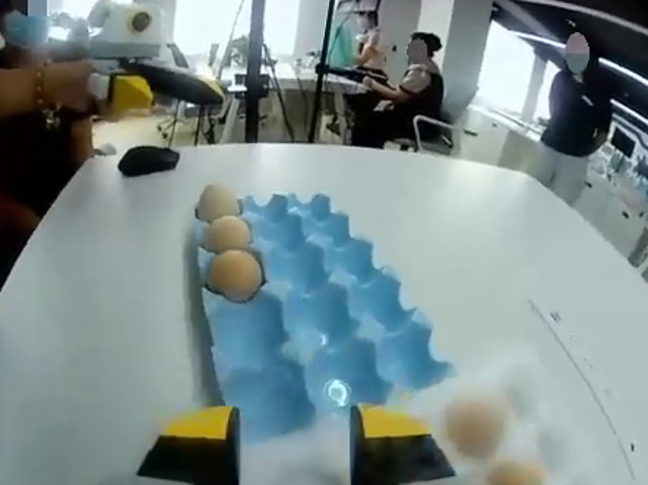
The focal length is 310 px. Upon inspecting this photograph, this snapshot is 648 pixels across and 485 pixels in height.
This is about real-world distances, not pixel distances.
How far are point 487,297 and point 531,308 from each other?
6.6 cm

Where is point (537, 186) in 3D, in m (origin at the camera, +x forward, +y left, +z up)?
(0.765, -0.655, 0.181)

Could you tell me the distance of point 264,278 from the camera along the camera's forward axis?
0.211 m

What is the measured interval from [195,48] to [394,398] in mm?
4444

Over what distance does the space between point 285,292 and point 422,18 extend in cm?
475.7

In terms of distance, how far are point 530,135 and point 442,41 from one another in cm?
169.2

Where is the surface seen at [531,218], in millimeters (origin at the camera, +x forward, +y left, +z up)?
(522, -424, 56)

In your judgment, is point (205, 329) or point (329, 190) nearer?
point (205, 329)

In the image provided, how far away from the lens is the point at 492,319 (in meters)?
0.265

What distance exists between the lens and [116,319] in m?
0.191

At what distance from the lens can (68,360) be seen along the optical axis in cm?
14.9

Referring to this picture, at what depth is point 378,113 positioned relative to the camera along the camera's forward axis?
76.86 inches

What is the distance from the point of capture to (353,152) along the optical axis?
587 millimetres

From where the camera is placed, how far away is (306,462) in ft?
0.384

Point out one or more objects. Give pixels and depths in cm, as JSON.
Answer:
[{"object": "white tray", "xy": [541, 393], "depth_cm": 16.3}, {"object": "black mouse", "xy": [148, 161], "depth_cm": 39.3}]

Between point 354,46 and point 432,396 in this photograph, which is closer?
point 432,396

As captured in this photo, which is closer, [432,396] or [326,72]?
[432,396]

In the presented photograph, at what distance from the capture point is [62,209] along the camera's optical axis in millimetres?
294
